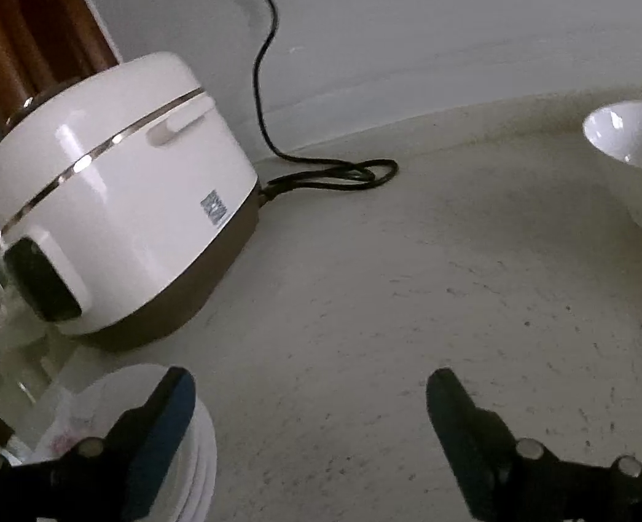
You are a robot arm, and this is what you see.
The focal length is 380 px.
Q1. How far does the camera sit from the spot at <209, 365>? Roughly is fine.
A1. 10 inches

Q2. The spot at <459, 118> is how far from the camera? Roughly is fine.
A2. 14 inches

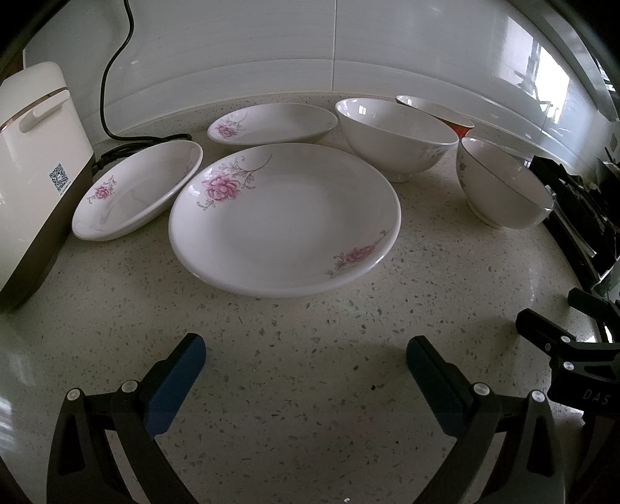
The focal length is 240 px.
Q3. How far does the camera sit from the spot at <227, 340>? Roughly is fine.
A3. 4 inches

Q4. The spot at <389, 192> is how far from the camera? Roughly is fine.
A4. 6 inches

